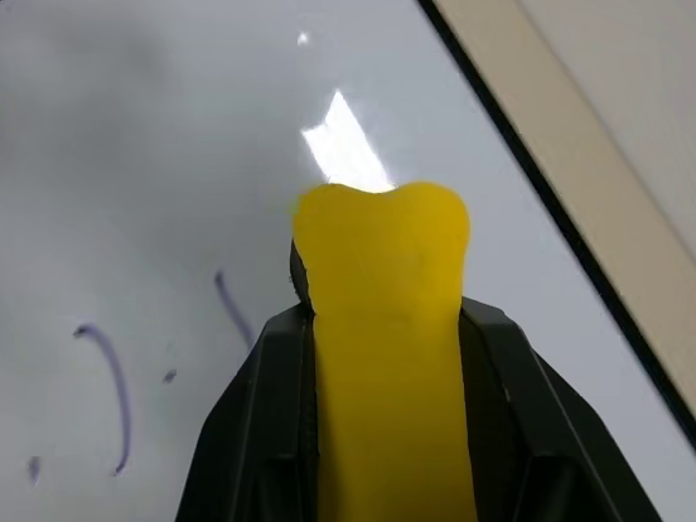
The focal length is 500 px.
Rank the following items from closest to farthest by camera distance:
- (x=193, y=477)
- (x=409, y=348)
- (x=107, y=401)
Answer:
1. (x=193, y=477)
2. (x=409, y=348)
3. (x=107, y=401)

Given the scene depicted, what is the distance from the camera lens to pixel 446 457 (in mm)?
78

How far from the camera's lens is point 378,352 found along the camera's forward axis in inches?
3.27

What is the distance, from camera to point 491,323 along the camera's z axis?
0.083 m

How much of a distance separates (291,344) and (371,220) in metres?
0.028

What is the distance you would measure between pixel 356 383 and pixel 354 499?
1.7 cm

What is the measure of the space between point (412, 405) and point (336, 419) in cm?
1.3

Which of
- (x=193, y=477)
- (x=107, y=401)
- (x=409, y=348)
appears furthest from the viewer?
(x=107, y=401)

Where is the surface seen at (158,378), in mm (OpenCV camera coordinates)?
(-67, 42, 173)

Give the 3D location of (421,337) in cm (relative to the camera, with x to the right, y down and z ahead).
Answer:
(1.3, 1.3, 8.5)

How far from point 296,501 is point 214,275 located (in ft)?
0.419

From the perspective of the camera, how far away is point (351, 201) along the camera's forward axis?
0.308 ft

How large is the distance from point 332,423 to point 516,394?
1.11 inches

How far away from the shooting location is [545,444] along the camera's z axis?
62 mm

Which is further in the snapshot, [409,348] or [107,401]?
[107,401]

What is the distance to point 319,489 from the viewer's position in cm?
7.4

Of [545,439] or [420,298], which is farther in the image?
[420,298]

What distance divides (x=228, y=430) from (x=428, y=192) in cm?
5.7

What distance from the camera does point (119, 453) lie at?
167mm

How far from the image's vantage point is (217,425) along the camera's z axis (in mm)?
65

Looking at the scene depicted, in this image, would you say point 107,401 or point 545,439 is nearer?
point 545,439

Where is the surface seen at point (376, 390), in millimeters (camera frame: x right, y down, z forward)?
(5, 21, 80)

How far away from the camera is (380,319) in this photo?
8.5 centimetres
